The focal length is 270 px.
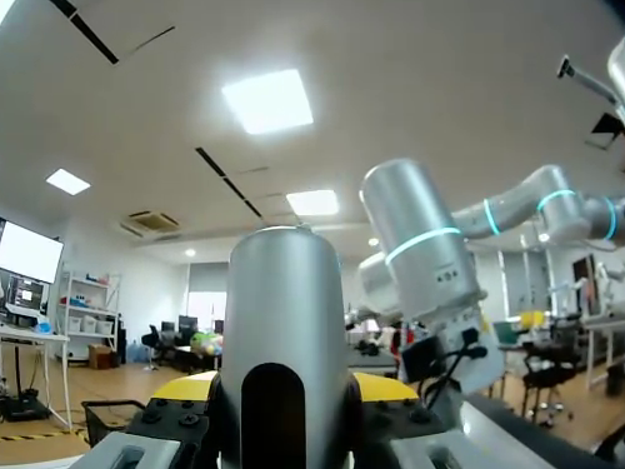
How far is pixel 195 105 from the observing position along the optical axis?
1881 mm

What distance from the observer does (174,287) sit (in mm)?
5375

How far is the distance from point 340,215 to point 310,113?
217.1cm

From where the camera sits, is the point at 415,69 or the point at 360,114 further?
the point at 360,114

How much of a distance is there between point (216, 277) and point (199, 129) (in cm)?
399.5

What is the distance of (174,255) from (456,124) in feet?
18.220

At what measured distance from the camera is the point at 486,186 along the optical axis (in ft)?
9.794

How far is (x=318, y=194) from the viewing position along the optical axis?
3410 millimetres

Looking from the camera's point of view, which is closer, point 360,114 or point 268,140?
point 360,114

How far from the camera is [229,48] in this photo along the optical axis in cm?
142.8

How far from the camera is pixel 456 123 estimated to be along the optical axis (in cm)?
207.3

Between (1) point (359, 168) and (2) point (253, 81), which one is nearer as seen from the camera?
(2) point (253, 81)

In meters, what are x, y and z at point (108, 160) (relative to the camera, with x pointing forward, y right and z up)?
(2.275, -2.282, 0.923)

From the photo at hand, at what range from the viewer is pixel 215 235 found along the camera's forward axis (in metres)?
4.475

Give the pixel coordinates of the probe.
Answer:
(284, 315)

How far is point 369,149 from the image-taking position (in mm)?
2563

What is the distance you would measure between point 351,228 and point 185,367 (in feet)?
13.190

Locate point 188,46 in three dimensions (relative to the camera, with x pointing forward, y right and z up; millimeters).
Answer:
(1338, -803, 1330)
